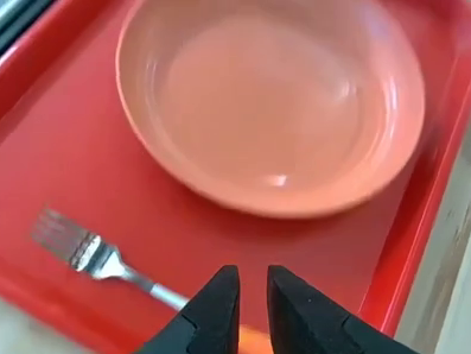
Prompt: To centre the fork at (96, 252) in a zoomed-in view, which direction should the view window pan, left or right?
Response: left

Prompt: If this photo were rotated 180 degrees, which side would the fork at (96, 252) be on, right or left?
Response: right

